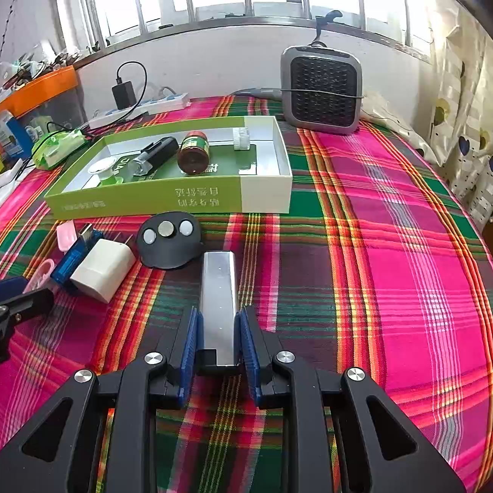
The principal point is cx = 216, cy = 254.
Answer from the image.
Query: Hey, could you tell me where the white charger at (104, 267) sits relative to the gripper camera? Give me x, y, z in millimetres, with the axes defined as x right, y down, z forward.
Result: (-73, 9, 141)
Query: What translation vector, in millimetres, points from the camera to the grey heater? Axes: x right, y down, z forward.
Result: (142, -229, 225)
